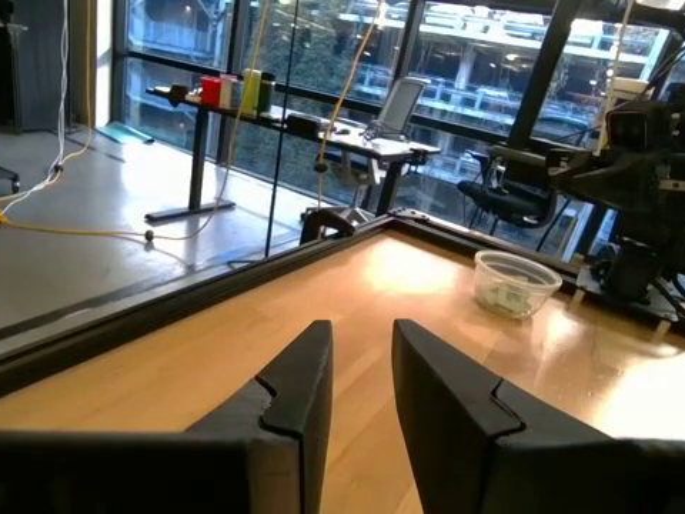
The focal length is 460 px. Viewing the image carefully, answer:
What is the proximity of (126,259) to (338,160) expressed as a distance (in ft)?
4.672

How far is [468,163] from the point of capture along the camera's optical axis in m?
3.338

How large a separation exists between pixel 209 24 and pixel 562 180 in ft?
13.342

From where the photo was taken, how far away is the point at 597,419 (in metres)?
0.421

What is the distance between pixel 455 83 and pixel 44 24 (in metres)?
3.301

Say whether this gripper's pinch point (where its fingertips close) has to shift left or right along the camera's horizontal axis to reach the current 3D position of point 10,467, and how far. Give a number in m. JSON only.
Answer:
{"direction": "left", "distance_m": 0.027}

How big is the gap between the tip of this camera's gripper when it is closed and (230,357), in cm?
29.1

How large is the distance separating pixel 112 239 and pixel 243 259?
751 millimetres

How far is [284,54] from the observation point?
355.9cm

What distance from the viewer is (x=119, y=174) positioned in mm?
3581

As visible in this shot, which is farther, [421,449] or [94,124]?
[94,124]

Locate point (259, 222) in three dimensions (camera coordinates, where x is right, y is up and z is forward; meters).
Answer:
(-0.609, 0.252, 3.307)

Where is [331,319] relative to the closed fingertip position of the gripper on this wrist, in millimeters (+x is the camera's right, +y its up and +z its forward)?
(-14, -44, 370)

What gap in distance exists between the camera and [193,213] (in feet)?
10.210

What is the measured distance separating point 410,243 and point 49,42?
4.250 m

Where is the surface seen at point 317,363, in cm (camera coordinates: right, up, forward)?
(-0.4, -1.8, 8.0)

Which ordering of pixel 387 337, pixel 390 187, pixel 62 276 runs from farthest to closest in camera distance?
1. pixel 390 187
2. pixel 62 276
3. pixel 387 337

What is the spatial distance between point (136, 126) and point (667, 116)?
473.2cm

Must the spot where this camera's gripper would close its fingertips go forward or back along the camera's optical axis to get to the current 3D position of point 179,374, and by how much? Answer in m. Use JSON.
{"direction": "forward", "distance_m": 0.231}

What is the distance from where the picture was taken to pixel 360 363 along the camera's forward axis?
0.415m

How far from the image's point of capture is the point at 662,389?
0.504m

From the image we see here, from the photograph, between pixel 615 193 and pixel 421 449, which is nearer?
pixel 421 449

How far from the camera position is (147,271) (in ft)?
7.517

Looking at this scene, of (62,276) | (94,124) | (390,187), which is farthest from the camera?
(94,124)

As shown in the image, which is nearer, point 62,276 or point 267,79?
point 62,276

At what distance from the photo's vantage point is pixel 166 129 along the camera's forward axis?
431.1 cm

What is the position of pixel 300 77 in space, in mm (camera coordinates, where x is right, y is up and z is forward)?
(-334, 1391, 3577)
